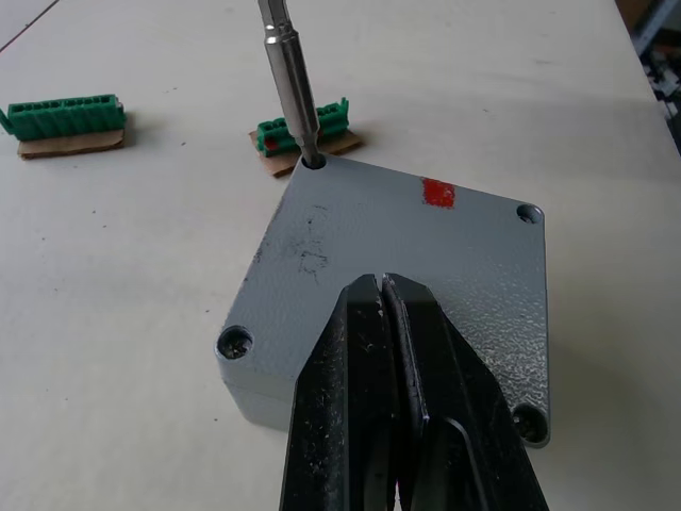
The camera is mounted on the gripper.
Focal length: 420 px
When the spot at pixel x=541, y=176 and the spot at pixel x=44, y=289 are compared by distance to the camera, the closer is the spot at pixel x=44, y=289.
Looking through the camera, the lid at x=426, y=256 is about 11.1 centimetres away.
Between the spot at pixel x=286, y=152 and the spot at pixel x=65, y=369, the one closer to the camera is the spot at pixel x=65, y=369.
